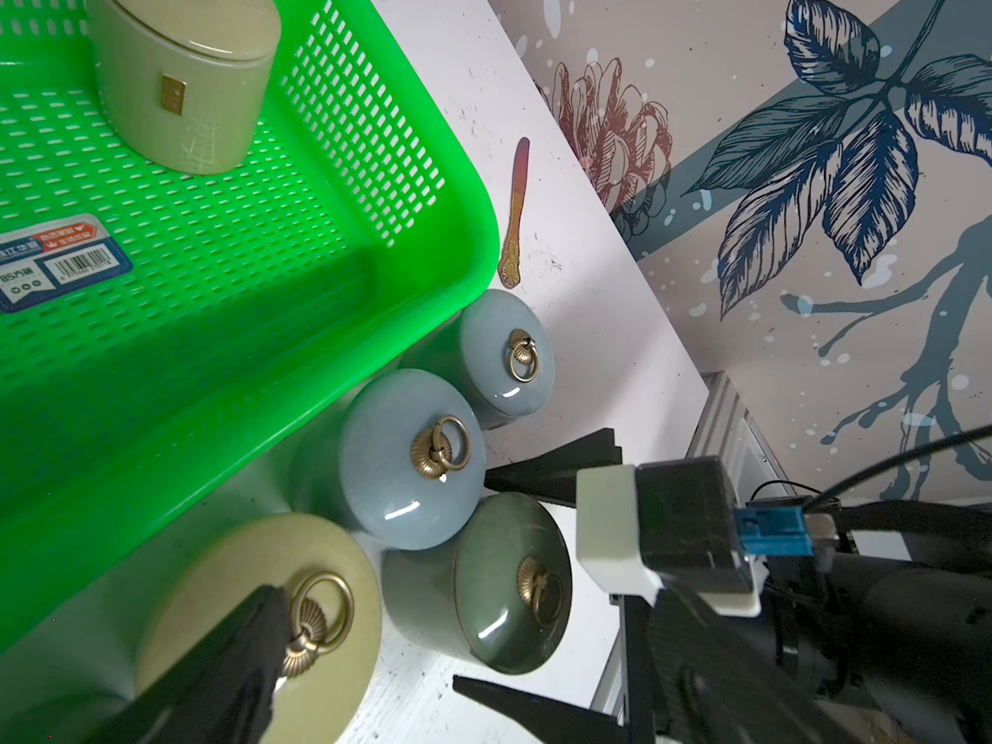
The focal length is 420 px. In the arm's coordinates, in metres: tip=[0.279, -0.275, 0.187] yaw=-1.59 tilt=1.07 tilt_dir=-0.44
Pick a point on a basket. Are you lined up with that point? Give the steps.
Basket: pixel (73, 414)
Where the gripper would land if lowered straight down: (343, 594)
Error right in the image ≈ -0.103 m
Error up in the image ≈ 0.069 m
Image right, in the arm's axes = (cos(yaw), sin(yaw)) = (cos(-1.59), sin(-1.59)) = (-0.019, -1.000)
Image up, in the arm's axes = (-sin(yaw), cos(yaw)) = (1.000, -0.019)
Move = error right × image right + error up × image up = -0.103 × (-0.019, -1.000) + 0.069 × (1.000, -0.019) = (0.071, 0.102) m
Target = tip + move = (0.279, -0.275) + (0.071, 0.102) = (0.350, -0.173) m
Length of the move = √(0.071² + 0.102²) = 0.124 m
Lined up (within 0.02 m)? 0.124 ≥ 0.02, so no
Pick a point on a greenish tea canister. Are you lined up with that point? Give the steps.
Greenish tea canister: pixel (478, 595)
Where the gripper would land if lowered straight down: (343, 594)
Error right in the image ≈ 0.068 m
Error up in the image ≈ -0.002 m
Image right, in the arm's axes = (cos(yaw), sin(yaw)) = (cos(-1.59), sin(-1.59)) = (-0.019, -1.000)
Image up, in the arm's axes = (-sin(yaw), cos(yaw)) = (1.000, -0.019)
Move = error right × image right + error up × image up = 0.068 × (-0.019, -1.000) + (-0.002) × (1.000, -0.019) = (-0.003, -0.068) m
Target = tip + move = (0.279, -0.275) + (-0.003, -0.068) = (0.276, -0.343) m
Length of the move = √((-0.003)² + (-0.068)²) = 0.068 m
Lined up (within 0.02 m)? 0.068 ≥ 0.02, so no
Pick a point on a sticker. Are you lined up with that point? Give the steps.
Sticker: pixel (31, 265)
Where the gripper would land if lowered straight down: (343, 594)
Error right in the image ≈ -0.139 m
Error up in the image ≈ 0.132 m
Image right, in the arm's axes = (cos(yaw), sin(yaw)) = (cos(-1.59), sin(-1.59)) = (-0.019, -1.000)
Image up, in the arm's axes = (-sin(yaw), cos(yaw)) = (1.000, -0.019)
Move = error right × image right + error up × image up = -0.139 × (-0.019, -1.000) + 0.132 × (1.000, -0.019) = (0.135, 0.136) m
Target = tip + move = (0.279, -0.275) + (0.135, 0.136) = (0.414, -0.139) m
Length of the move = √(0.135² + 0.136²) = 0.192 m
Lined up (within 0.02 m)? 0.192 ≥ 0.02, so no
